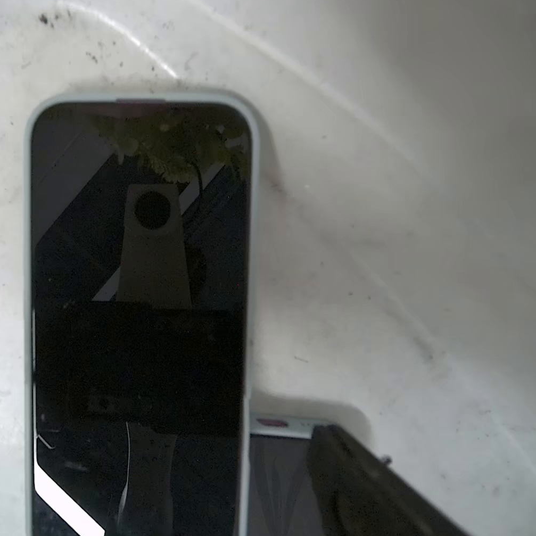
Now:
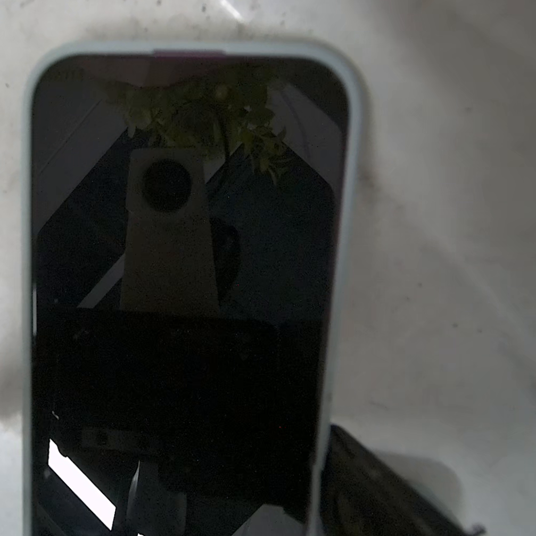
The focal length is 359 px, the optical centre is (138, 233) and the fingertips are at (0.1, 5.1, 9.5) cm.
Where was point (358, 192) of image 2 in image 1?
[267, 195]
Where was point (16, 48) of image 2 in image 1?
[18, 97]
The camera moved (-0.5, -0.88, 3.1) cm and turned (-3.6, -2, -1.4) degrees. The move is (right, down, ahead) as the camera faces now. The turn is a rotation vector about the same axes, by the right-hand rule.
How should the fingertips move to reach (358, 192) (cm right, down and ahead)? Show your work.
In image 1: (267, 195)
Lens distortion: small
Without the rotation = (267, 195) rotated by (3.6, 2, 1.4) degrees = (284, 175)
Disparity in x = 284 - 358 = -74 px
Pixels from centre = 284 - 138 = 146 px
Depth = (focal length × move right - pixels from centre × move ahead) / disparity = (359 × (-0.5) - 146 × 3.1) / (-74) = (-179.5 - 452.6) / (-74) = -632.1 / (-74) = 8.5 cm
Right of the camera = (x - centre x) × depth / focal length = (358 - 138) × 8.5 / 359 = 5.2 cm
Down from the camera = (y - centre y) × depth / focal length = (192 - 233) × 8.5 / 359 = -1.0 cm
Offset = (right, down, depth) - fingertips = (5.2, -1.0, 8.5) - (0.1, 5.1, 9.5) = (5.1, -6.1, -1.0) cm
Would closing now pinch that exact spot? no
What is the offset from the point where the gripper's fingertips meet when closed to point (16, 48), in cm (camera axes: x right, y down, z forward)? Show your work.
In image 1: (18, 97)
Lens distortion: small
Without the rotation = (18, 97) rotated by (3.6, 2, 1.4) degrees = (32, 69)
Disparity in y = 69 - 48 = 21 px
Pixels from centre = 69 - 233 = -164 px
Depth = (focal length × move down - pixels from centre × move ahead) / disparity = (359 × (-0.88) - (-164) × 3.1) / 21 = (-315.92 - (-508.4)) / 21 = 192.48 / 21 = 9.2 cm
Right of the camera ≈ -3.1 cm
Down from the camera ≈ -4.4 cm
Offset = (right, down, depth) - fingertips = (-3.1, -4.4, 9.2) - (0.1, 5.1, 9.5) = (-3.2, -9.5, -0.3) cm
Would closing now pinch that exact spot? no
